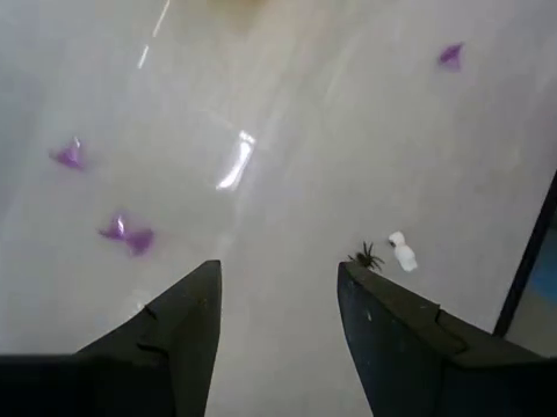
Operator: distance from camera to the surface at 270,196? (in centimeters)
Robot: The surface at 270,196 sits about 30.7 cm away.
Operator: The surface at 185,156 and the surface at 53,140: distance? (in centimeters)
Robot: roughly 9.4 cm
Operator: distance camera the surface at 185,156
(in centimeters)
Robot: Its depth is about 28.4 cm.
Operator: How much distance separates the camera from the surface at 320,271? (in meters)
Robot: Maybe 0.325 m.
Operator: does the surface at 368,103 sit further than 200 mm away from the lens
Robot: Yes.
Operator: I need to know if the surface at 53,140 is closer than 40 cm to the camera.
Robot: Yes.
